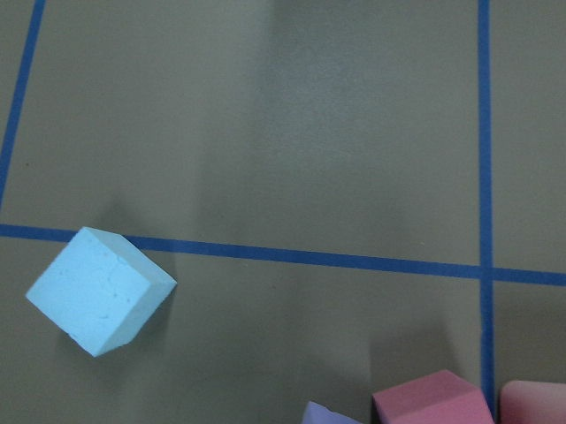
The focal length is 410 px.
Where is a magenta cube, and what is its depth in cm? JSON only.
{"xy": [439, 397], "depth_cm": 25.4}
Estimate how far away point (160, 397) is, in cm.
30.8
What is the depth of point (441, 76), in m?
0.343
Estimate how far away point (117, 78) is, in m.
0.352
